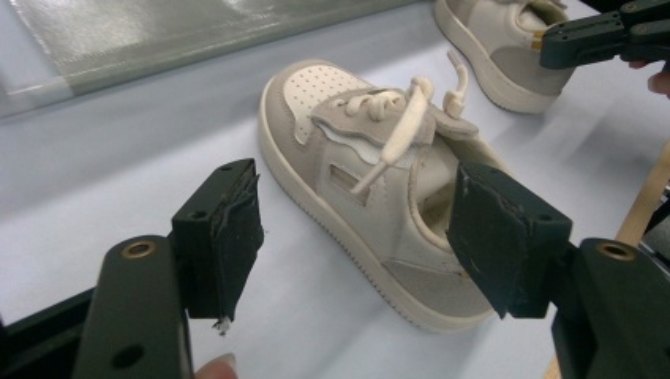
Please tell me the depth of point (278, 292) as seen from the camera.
15.3 centimetres
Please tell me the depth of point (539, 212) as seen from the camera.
7.5 centimetres
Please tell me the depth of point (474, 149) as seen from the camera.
14.5 centimetres
